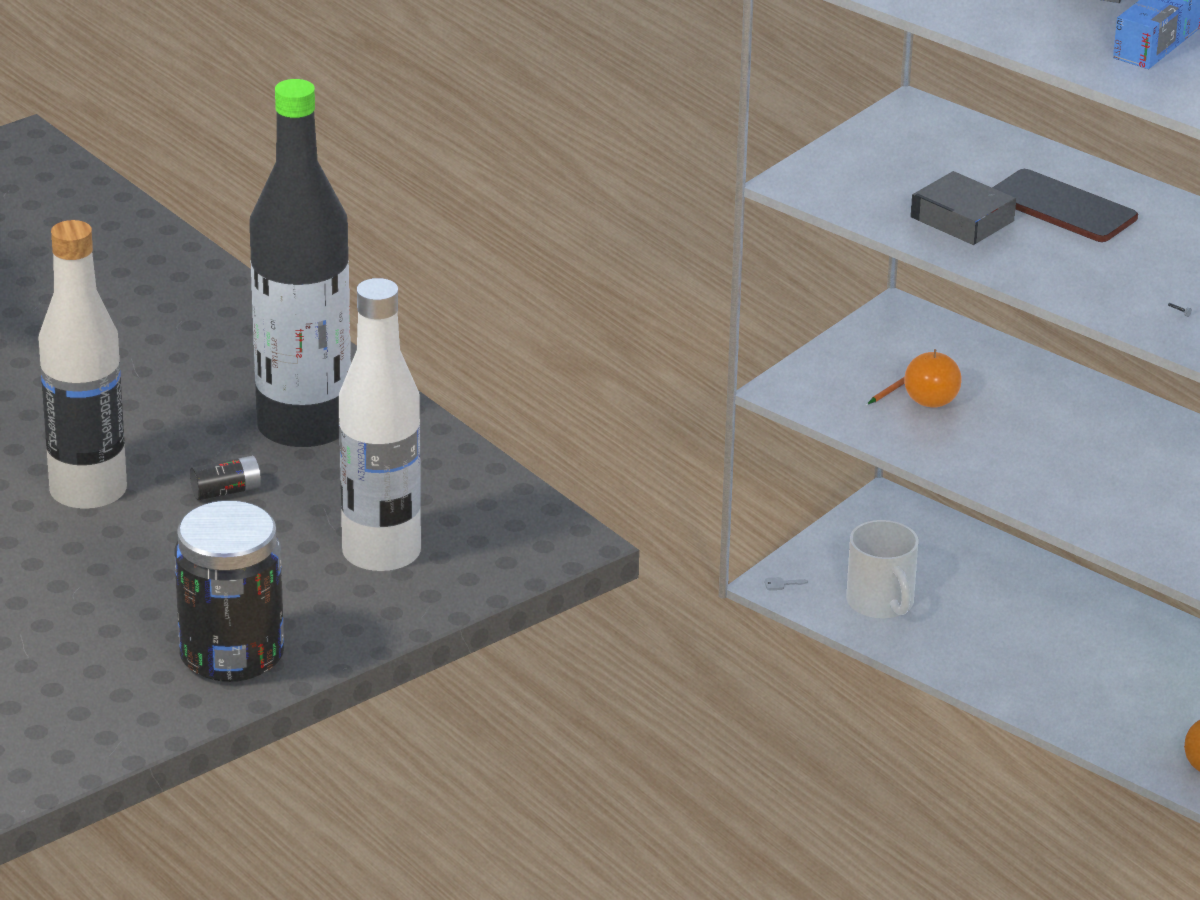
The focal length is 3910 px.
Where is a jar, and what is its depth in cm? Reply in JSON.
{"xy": [229, 591], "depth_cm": 279.1}
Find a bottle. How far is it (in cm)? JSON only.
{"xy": [299, 284], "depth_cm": 301.9}
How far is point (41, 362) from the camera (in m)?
2.973
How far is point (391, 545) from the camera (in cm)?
295.1
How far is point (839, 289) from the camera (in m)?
5.074
